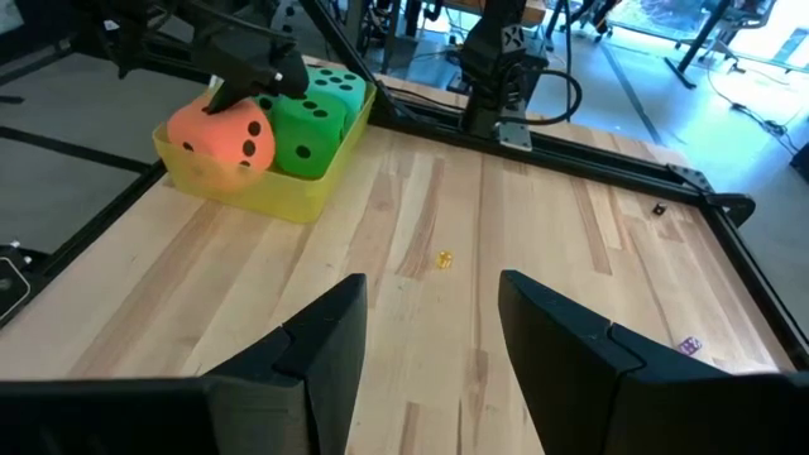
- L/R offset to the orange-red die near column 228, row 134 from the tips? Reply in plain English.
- 18.3 centimetres to the left, approximately.
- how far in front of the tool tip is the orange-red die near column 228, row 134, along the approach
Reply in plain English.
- It's 31.6 centimetres.
